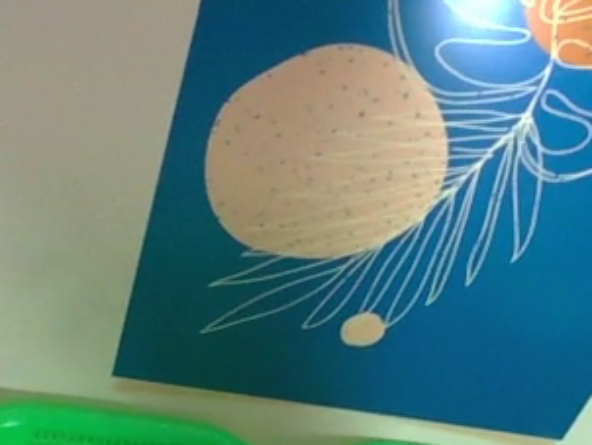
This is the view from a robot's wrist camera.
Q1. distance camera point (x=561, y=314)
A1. 64.8 centimetres

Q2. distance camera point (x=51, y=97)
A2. 49.0 centimetres

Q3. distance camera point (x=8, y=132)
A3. 49.9 centimetres

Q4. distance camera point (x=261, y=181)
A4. 54.5 centimetres

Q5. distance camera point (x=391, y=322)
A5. 63.0 centimetres

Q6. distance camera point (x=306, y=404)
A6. 66.7 centimetres

